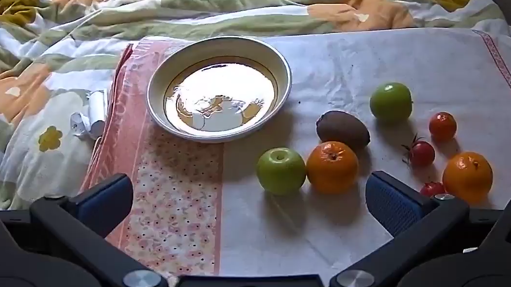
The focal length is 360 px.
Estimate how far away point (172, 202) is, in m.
0.403
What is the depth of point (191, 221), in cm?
38.4
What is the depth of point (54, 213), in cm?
8.4
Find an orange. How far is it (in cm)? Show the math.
Location: (331, 165)
Opposite edges: (332, 141), (332, 194)
Apparent size = 194 - 141 = 53 px
Physical size ≈ 5.8 cm
Depth = focal length × physical size / apparent size = 360 × 5.8 / 53 = 39.4 cm
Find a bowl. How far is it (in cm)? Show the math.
Location: (218, 88)
Opposite edges: (147, 89), (289, 89)
Apparent size = 289 - 147 = 142 px
Physical size ≈ 19.8 cm
Depth = focal length × physical size / apparent size = 360 × 19.8 / 142 = 50.2 cm
